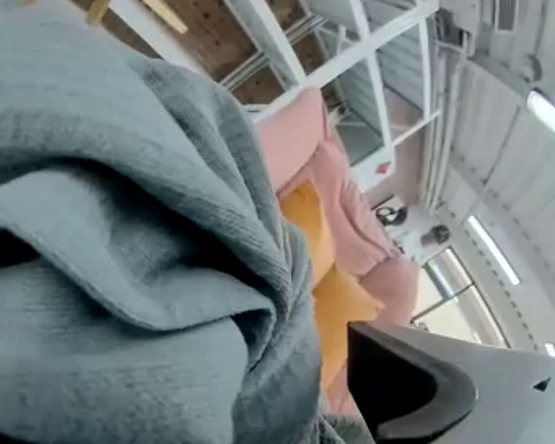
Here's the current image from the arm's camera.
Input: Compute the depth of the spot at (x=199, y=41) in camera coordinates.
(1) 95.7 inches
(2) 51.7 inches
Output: (2) 51.7 inches
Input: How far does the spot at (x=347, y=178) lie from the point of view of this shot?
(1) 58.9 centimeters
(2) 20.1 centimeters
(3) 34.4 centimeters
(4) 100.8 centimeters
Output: (1) 58.9 centimeters
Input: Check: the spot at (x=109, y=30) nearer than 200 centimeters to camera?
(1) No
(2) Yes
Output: (2) Yes
